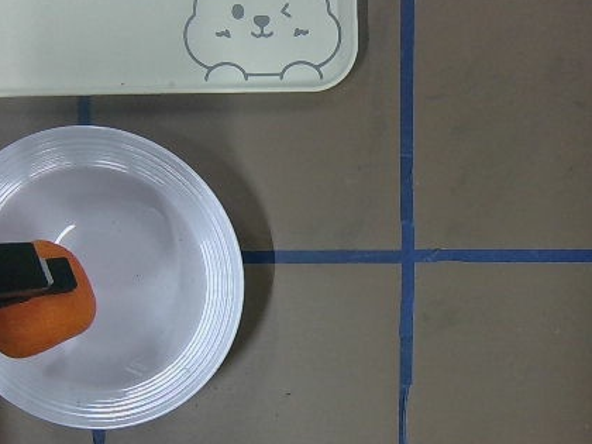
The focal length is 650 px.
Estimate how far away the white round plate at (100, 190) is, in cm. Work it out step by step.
Actual size ≈ 21.9 cm
Opposite edges: (74, 127), (117, 426)
Apparent size = √((117 − 74)² + (426 − 127)²) = 302 px
Depth = focal length × actual size ÷ apparent size = 650 × 21.9 ÷ 302 = 47.1 cm
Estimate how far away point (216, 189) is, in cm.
49.4
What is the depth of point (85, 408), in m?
0.484
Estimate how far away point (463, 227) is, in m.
0.498
